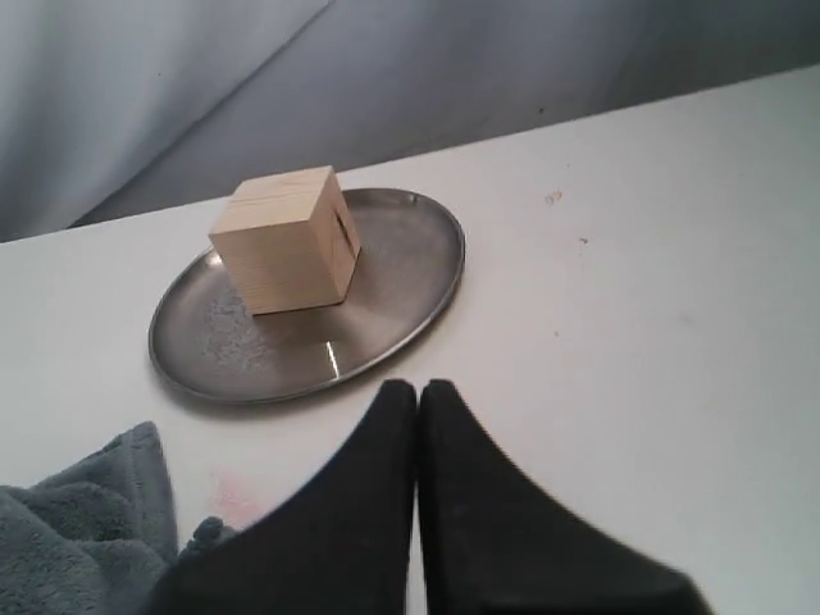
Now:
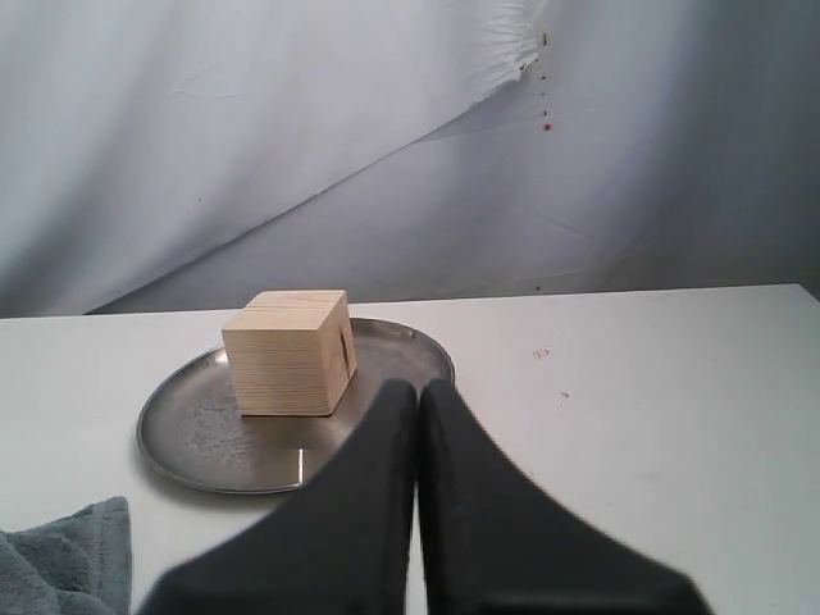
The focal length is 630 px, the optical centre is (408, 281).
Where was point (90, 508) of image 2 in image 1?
[118, 438]
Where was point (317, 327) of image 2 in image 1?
[307, 217]
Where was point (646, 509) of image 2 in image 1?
[681, 355]
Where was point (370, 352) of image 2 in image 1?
[372, 226]
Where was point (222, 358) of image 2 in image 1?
[217, 260]
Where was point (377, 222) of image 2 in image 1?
[356, 69]
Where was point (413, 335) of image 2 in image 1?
[414, 199]
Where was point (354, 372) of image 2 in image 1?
[359, 250]
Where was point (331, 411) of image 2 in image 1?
[342, 299]
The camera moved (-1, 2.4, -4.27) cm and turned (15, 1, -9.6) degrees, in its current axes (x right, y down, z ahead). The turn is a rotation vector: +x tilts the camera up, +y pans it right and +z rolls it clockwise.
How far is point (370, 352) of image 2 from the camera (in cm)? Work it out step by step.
Same point in image 1: (372, 226)
Lens distortion: small
With the camera's turn undone = (372, 226) rotated by (-15, -1, 9.6) degrees = (356, 385)
Parallax in y = 385 - 352 = 33 px
Pixels from centre = 385 - 281 = 104 px
Depth = (focal length * move down - pixels from centre * move ahead) / parallax = (630 * 2.4 - 104 * (-4.27)) / 33 = (1512 - (-444.08)) / 33 = 1956.08 / 33 = 59.3 cm
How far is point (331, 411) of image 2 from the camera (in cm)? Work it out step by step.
Same point in image 1: (342, 299)
Lens distortion: small
With the camera's turn undone = (342, 299) rotated by (-15, -1, 9.6) degrees = (312, 456)
Parallax in y = 456 - 411 = 45 px
Pixels from centre = 456 - 281 = 175 px
Depth = (focal length * move down - pixels from centre * move ahead) / parallax = (630 * 2.4 - 175 * (-4.27)) / 45 = (1512 - (-747.25)) / 45 = 2259.25 / 45 = 50.2 cm
